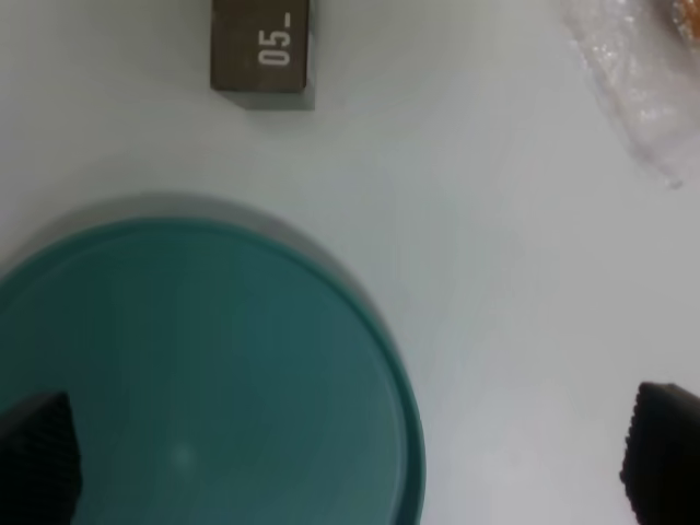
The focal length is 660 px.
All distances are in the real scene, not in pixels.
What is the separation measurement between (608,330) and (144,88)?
23.1 cm

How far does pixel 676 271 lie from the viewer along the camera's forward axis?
0.30 metres

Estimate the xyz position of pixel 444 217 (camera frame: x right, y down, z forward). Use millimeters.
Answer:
(41, -20, 295)

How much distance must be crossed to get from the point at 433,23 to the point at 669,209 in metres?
0.13

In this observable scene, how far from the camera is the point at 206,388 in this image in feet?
1.01

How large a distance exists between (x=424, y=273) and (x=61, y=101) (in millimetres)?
176

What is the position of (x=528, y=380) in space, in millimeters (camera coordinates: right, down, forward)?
(80, 53, 304)

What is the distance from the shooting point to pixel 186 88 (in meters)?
0.29

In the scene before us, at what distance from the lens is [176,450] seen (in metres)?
0.31

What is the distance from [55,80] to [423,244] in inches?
6.93

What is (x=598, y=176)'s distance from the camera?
0.29m

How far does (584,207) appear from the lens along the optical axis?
0.962ft

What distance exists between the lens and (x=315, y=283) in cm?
29.7

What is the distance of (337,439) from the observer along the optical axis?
1.008 ft

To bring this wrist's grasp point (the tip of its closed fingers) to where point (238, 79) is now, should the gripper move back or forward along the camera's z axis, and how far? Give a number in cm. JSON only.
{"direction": "forward", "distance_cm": 10.3}

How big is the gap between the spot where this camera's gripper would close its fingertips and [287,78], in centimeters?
13.9

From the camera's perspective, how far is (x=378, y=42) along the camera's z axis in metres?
0.29

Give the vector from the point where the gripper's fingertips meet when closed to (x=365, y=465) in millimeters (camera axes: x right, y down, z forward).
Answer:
(4, 64, 188)

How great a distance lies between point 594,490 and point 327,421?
0.13 m

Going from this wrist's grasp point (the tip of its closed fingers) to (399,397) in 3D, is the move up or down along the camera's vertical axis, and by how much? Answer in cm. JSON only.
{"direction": "down", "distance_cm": 3.1}

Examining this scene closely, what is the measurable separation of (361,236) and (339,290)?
26mm

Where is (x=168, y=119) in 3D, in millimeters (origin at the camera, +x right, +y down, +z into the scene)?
(-80, -63, 293)
